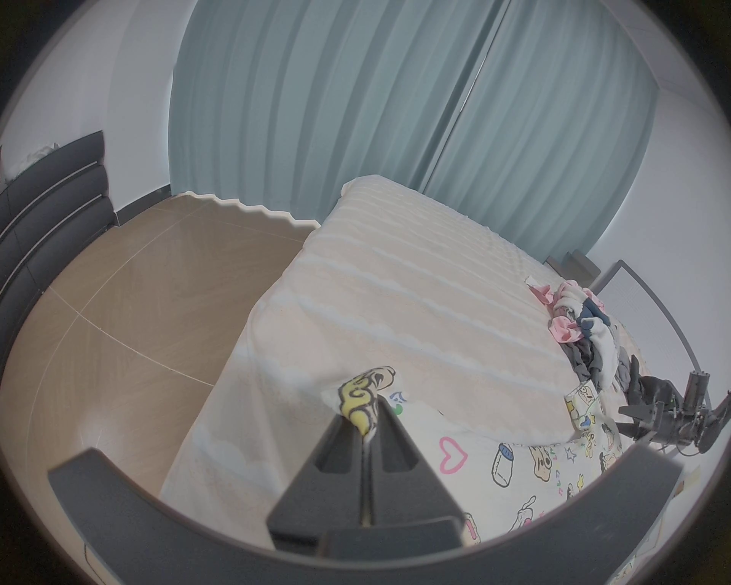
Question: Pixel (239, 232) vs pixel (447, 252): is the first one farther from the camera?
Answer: Yes.

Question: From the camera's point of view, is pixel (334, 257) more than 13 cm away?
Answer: Yes.

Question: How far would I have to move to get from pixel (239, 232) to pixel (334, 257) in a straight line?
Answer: Roughly 94.2 cm.

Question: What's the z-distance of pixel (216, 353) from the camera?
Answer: It's about 48.1 cm away.

